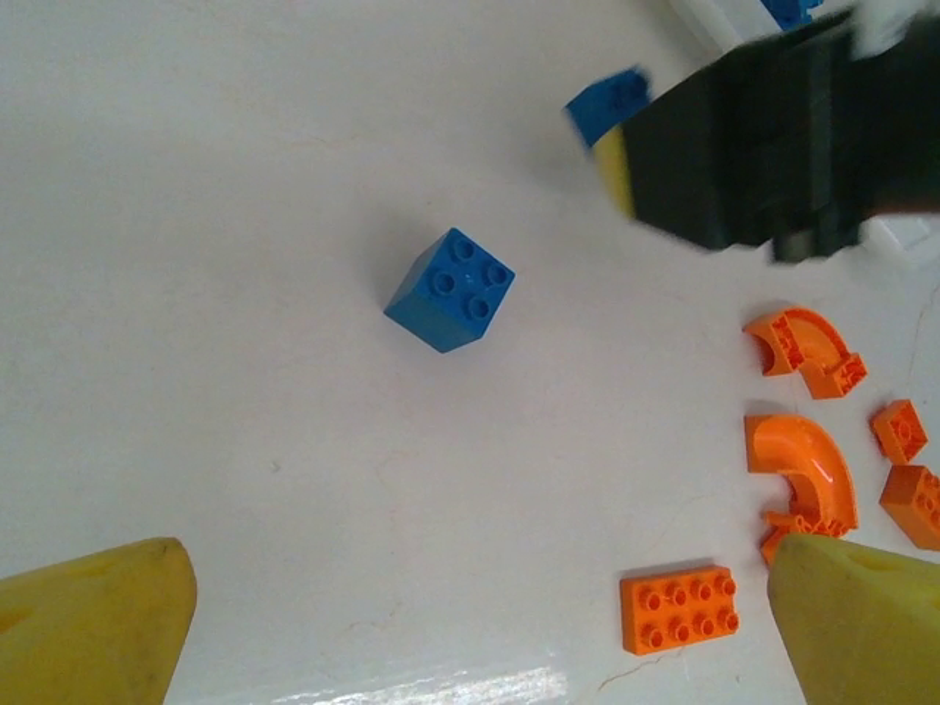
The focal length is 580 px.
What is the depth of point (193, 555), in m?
0.20
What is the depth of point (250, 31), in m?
0.24
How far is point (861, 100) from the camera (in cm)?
15.8
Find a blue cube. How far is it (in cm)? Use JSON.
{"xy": [451, 288], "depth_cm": 21.4}
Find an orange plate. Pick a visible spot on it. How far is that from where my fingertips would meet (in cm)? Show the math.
Where the fingertips would meet: pixel (480, 566), depth ≈ 9.4 cm
Orange plate: pixel (677, 608), depth ≈ 27.0 cm
Forward = object depth − fingertip depth = 27.0 − 9.4 = 17.6 cm
Right of the fingertips ≈ 9.6 cm
Down from the fingertips ≈ 8.6 cm
Total distance = √(forward² + right² + down²) = √(17.6² + 9.6² + 8.6²) = 21.8 cm
